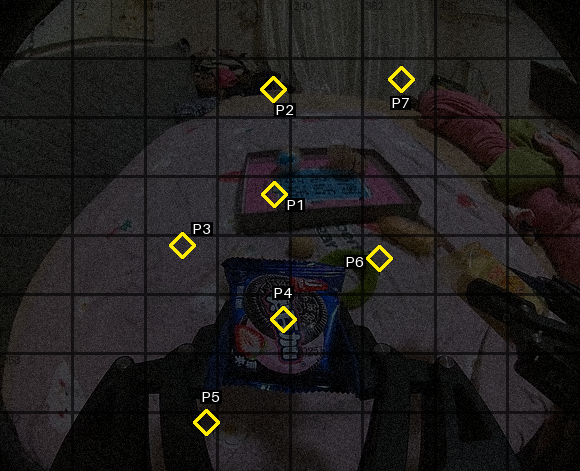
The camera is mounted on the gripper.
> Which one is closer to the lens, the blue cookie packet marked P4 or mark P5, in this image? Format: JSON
{"result": "blue cookie packet marked P4"}
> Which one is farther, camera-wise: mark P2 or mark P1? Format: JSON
{"result": "mark P2"}
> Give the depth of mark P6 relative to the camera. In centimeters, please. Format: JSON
{"result_cm": 27.7}
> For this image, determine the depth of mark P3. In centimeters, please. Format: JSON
{"result_cm": 30.5}
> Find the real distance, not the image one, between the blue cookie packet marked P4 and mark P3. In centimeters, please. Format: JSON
{"result_cm": 25.8}
